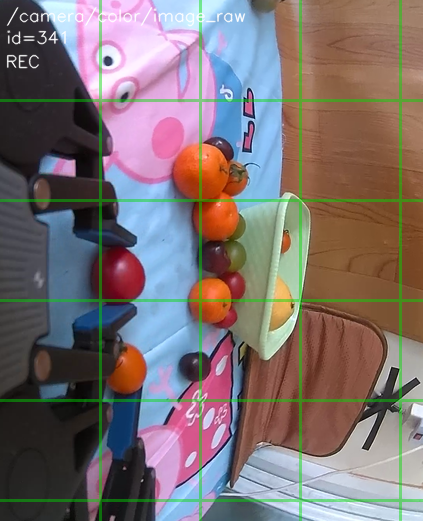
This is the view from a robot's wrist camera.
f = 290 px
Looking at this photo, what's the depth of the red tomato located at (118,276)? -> Around 14.1 centimeters.
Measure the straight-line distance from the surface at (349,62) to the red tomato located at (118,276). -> Around 49.9 centimeters.
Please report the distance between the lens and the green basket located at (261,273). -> Around 27.5 centimeters.
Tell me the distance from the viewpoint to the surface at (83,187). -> Around 7.8 centimeters.
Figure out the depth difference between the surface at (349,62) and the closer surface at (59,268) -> Around 22.8 centimeters.
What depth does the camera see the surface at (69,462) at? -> Around 5.6 centimeters.
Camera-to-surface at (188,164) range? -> Around 19.0 centimeters.
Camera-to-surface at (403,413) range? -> Around 43.0 centimeters.
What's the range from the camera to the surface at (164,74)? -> Around 17.3 centimeters.
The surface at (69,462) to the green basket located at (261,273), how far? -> Around 23.9 centimeters.
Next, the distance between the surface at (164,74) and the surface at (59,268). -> Around 14.8 centimeters.
